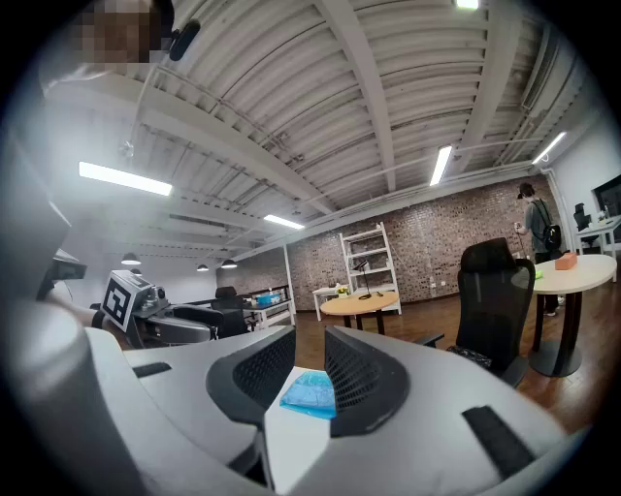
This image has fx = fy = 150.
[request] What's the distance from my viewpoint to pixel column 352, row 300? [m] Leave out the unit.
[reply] 1.80
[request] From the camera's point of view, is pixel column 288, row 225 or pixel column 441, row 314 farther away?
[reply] pixel column 288, row 225
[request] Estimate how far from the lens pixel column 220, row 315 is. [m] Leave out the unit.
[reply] 0.22
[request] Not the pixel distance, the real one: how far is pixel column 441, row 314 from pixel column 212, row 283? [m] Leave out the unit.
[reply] 7.94
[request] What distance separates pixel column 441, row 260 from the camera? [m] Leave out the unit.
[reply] 2.74
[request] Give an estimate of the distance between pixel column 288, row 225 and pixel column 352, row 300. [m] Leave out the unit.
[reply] 2.18
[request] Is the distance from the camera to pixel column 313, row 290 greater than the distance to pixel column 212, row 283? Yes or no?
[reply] No
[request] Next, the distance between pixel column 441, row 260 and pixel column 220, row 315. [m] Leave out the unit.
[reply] 4.03
